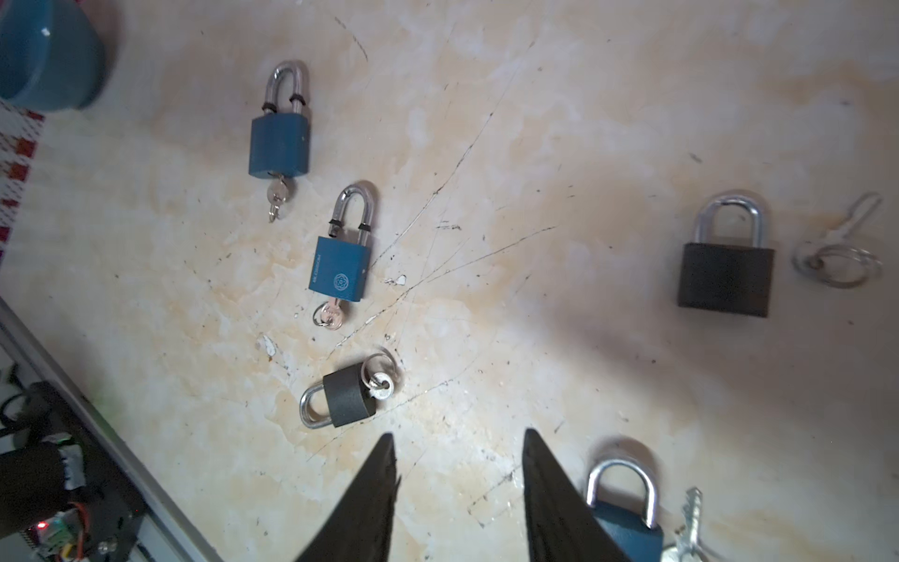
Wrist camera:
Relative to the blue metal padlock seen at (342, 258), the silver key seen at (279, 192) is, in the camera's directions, 5.6cm left, 4.7cm up and 2.8cm forward.
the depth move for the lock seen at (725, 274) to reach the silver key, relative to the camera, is farther
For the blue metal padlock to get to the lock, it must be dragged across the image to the right.
